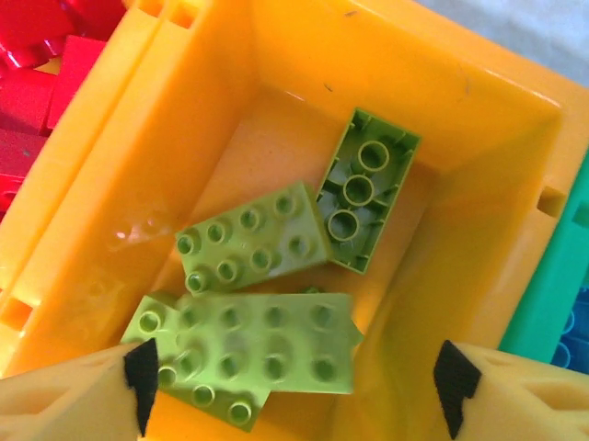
Guess how far the point at <523, 44> is from the lens. Roughly is fine. Maybe 183 mm.
what depth is the point at <60, 350> at
Roughly is fine. Maybe 106 mm.
Find the distance between the point at <43, 220> and the point at <523, 44>. Roughly is fine. Roughly 223 mm in a straight line.
Distance of the point at <345, 258> from camera < 210 mm? Answer yes or no. Yes.
Estimate the distance from the camera to the point at <298, 86>. Roughly is fine. Maybe 162 mm.
What depth would a depth sensor at the camera report for the point at <548, 81>? Roughly is fine. 101 mm.
Report the depth value at the point at <521, 240>. Roughly is fine. Somewhere near 97 mm.
the point at <43, 220> further than 200 mm from cam
Answer yes or no. No.
